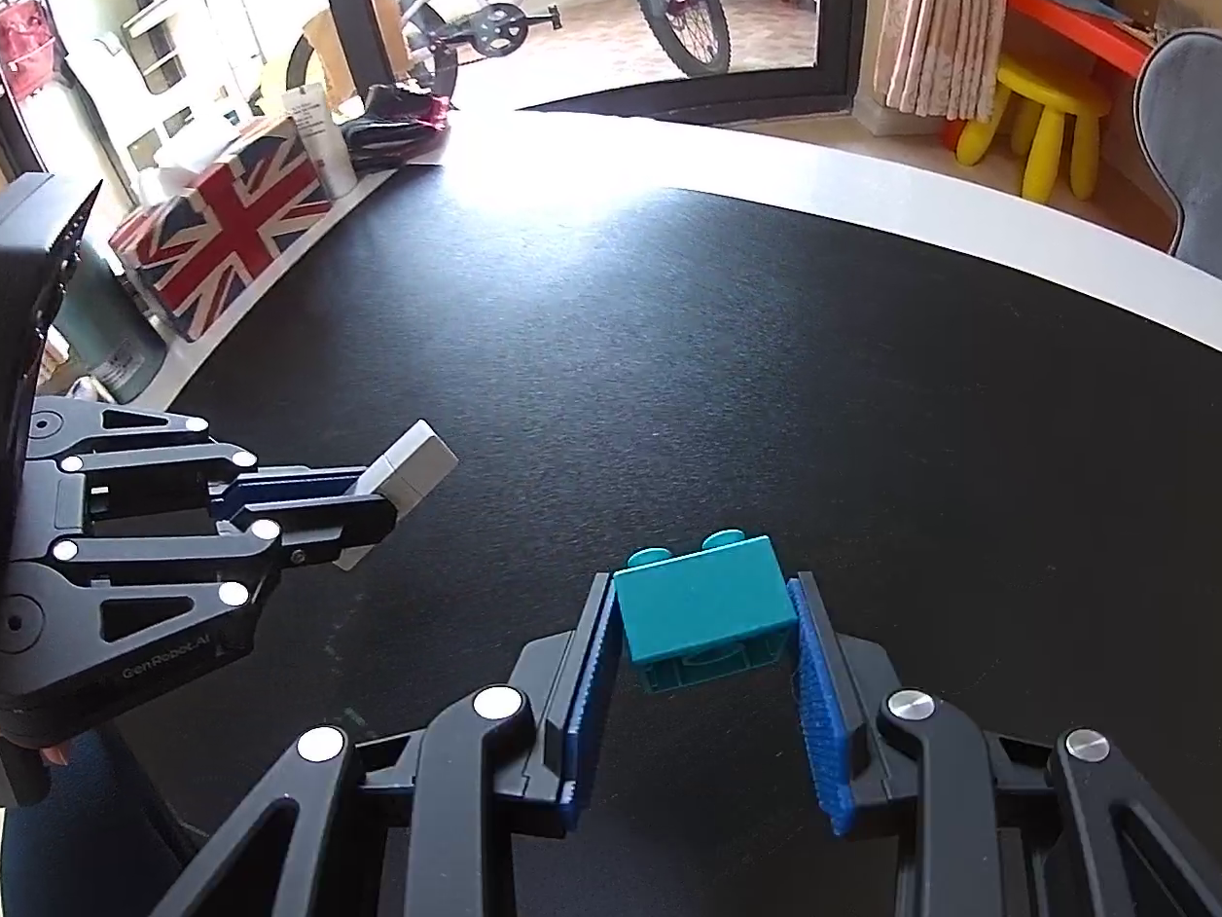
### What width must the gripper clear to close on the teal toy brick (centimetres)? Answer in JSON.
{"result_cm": 3.1}

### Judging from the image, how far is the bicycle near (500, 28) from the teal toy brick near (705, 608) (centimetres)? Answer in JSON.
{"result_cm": 159.6}

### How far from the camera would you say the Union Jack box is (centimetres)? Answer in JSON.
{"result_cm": 31.7}

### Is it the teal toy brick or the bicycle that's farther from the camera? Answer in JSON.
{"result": "bicycle"}

